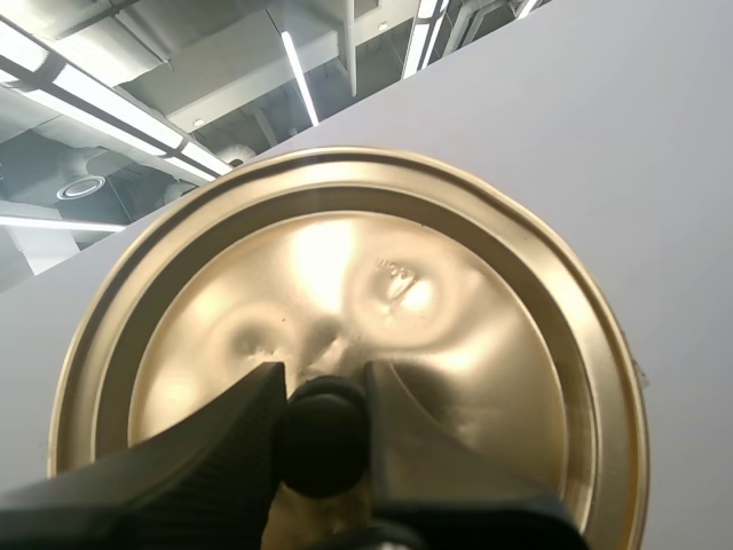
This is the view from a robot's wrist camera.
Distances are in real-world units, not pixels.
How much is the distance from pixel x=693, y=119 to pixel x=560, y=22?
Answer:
Straight-line distance, pixel x=693, y=119 to pixel x=560, y=22: 5.2 inches.
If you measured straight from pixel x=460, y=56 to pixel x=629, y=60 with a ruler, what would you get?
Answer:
As the crow flies, pixel x=460, y=56 to pixel x=629, y=60 is 5.3 inches.
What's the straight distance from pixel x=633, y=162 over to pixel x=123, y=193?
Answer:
Pixel x=633, y=162 and pixel x=123, y=193 sit about 72.4 inches from each other.
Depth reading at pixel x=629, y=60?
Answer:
The camera sees pixel x=629, y=60 at a depth of 14.1 inches.
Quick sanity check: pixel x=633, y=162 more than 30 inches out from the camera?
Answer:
No
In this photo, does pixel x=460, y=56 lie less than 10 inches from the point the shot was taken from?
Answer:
No
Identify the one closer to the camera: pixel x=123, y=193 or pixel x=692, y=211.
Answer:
In the depth comparison of pixel x=123, y=193 and pixel x=692, y=211, the closer one is pixel x=692, y=211.
